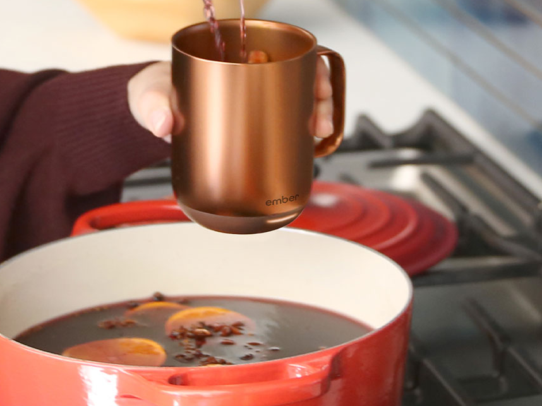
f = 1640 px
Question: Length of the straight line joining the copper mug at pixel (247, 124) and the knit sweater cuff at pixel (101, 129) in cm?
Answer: 31.3 centimeters

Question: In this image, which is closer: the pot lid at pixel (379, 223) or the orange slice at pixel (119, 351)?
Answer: the orange slice

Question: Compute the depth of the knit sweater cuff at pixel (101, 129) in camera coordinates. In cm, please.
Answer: 116.6 centimeters

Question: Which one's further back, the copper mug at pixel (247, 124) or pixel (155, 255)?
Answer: pixel (155, 255)

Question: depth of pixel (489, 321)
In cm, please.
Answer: 106.5 centimeters

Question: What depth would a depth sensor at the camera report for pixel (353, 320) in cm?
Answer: 96.5 centimeters

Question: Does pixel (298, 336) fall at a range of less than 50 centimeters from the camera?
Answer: no

